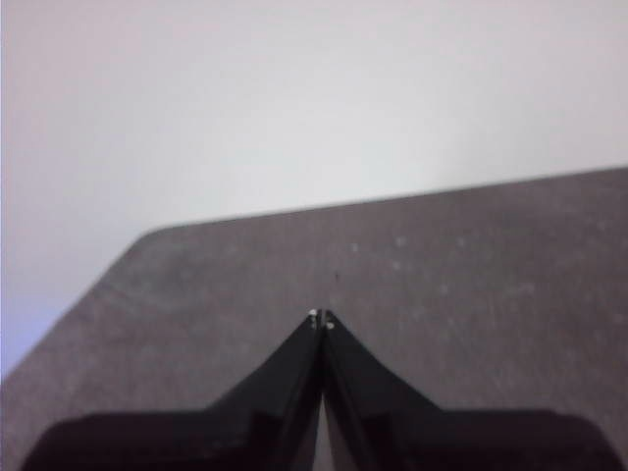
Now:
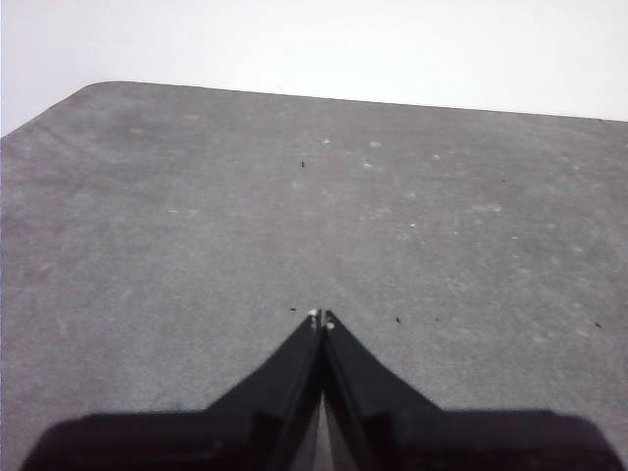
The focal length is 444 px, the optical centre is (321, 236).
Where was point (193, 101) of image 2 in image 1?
[231, 233]
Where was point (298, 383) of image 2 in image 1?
on the gripper
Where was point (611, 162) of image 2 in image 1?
out of view
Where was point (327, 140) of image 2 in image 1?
[356, 247]
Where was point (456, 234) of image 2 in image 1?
[494, 323]
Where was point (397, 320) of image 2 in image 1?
hidden
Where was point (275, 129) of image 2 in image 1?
[306, 245]
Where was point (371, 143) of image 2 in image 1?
[397, 241]
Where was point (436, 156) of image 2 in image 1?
[461, 242]
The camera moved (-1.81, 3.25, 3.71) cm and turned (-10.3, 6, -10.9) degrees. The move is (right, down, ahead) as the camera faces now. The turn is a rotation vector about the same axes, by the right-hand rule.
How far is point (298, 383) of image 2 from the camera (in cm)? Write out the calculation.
Same point in image 1: it moves with the camera, so can't triangulate
Estimated depth ~ 9.0 cm
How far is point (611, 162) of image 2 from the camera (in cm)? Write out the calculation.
Same point in image 1: out of view, so can't triangulate
Estimated depth ~ 61.8 cm
